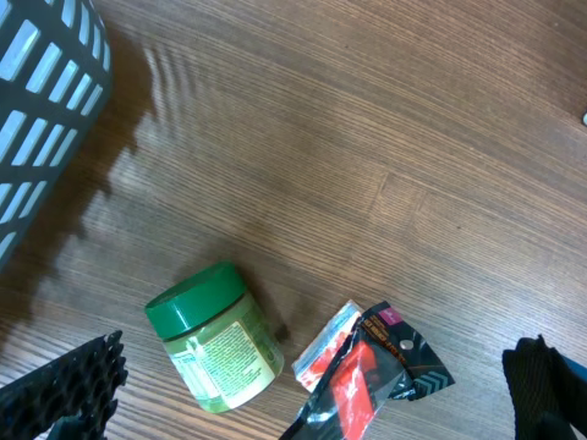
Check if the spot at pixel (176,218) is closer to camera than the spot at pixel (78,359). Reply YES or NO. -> NO
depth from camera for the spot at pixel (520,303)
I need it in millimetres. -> around 341 millimetres
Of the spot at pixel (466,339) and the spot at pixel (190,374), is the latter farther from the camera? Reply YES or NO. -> NO
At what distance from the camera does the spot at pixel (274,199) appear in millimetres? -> around 312 millimetres
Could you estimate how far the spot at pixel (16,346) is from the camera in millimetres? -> around 298 millimetres
